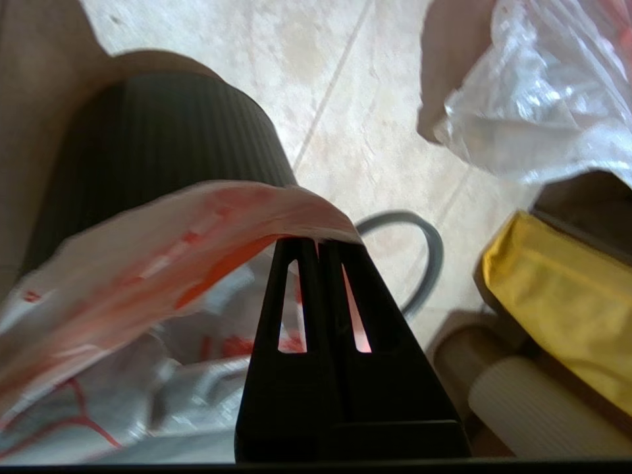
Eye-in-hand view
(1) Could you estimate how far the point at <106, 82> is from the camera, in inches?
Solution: I'd say 14.3 inches.
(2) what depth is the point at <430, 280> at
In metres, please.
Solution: About 0.748 metres.
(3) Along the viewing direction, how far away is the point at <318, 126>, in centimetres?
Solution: It's about 49.9 centimetres away.
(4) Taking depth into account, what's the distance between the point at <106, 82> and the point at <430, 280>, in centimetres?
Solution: Around 58.1 centimetres.
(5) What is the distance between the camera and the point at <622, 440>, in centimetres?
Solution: Close to 71.0 centimetres.
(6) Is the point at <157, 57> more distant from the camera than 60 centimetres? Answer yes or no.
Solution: No
